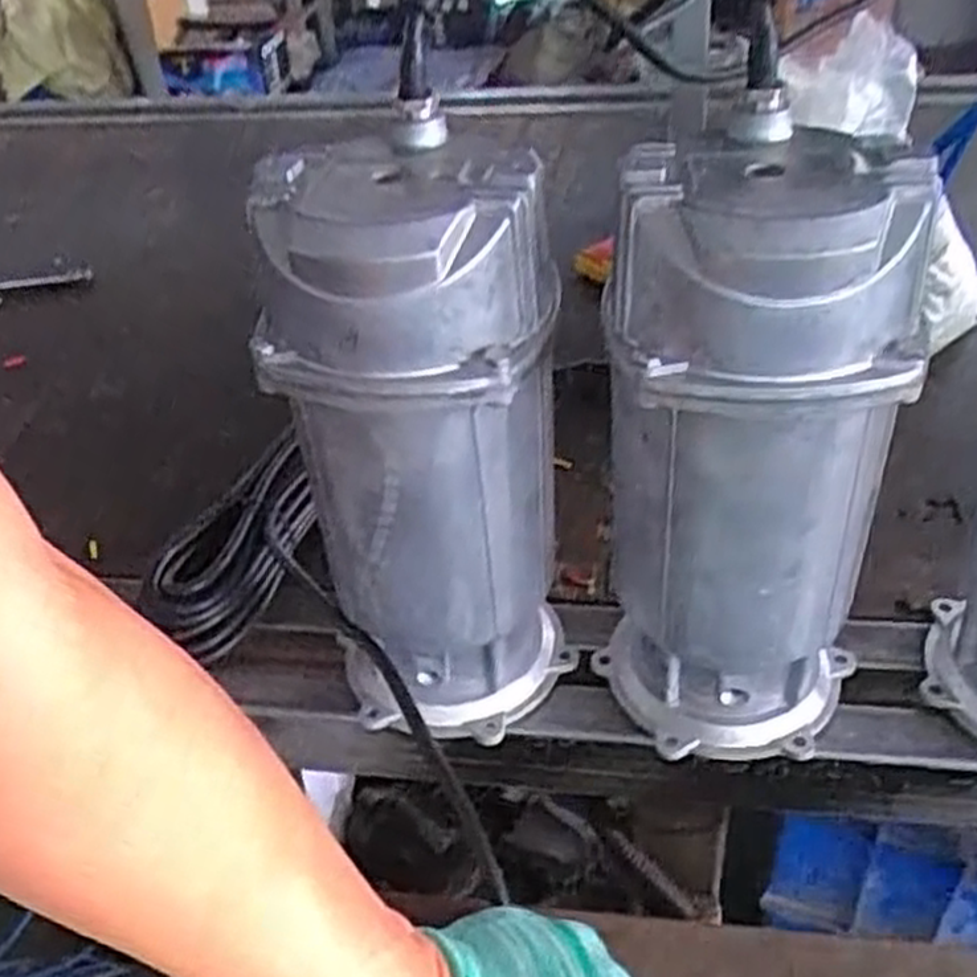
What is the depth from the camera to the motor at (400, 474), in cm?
50.3
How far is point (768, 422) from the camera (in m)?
0.430
